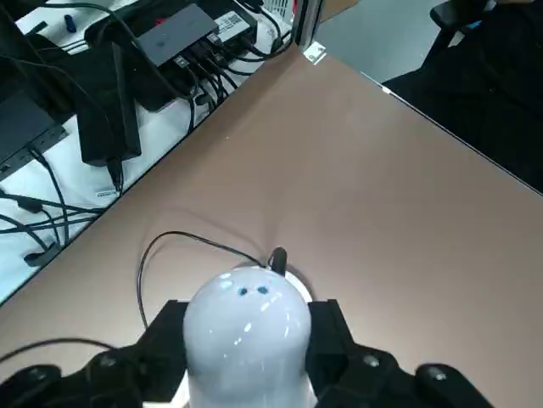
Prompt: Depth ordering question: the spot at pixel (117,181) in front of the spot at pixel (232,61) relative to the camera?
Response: Yes

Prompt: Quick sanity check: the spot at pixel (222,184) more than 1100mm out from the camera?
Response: No

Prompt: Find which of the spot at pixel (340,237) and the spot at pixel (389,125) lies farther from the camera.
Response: The spot at pixel (389,125)

